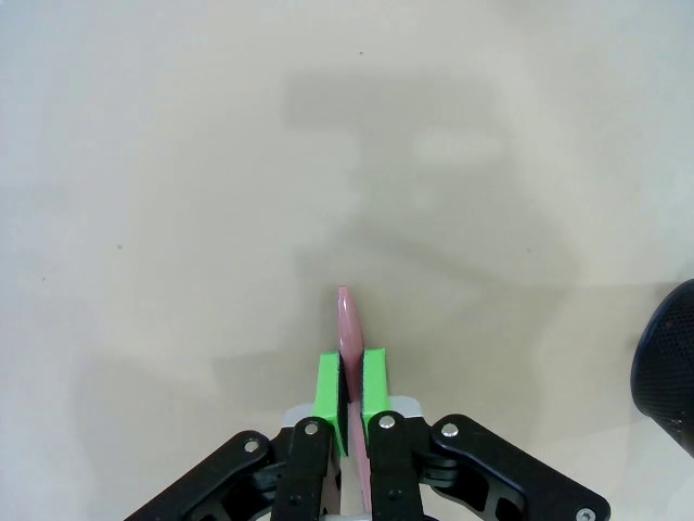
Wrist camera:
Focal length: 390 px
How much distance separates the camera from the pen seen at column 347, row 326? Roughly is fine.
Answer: 6 inches
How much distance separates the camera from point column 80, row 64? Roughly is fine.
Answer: 5 inches
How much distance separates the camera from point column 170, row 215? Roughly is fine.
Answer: 6 inches
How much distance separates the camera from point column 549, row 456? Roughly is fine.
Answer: 7 inches
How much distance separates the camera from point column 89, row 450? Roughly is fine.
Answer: 7 inches
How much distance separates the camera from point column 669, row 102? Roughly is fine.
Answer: 5 inches
